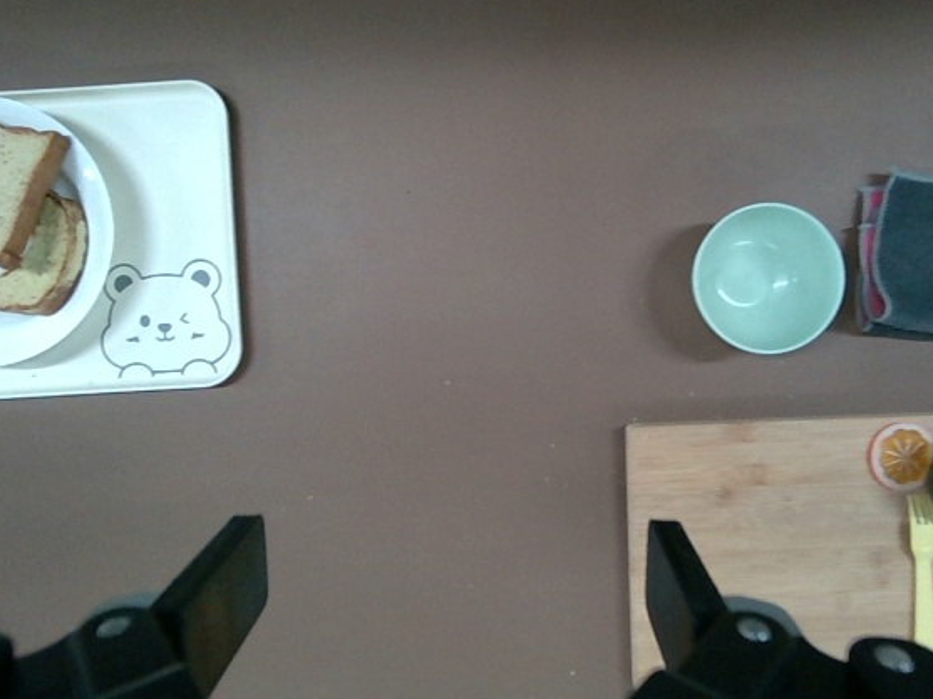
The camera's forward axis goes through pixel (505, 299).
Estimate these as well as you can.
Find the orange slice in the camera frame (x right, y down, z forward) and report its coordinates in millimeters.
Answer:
(335, 133, 544)
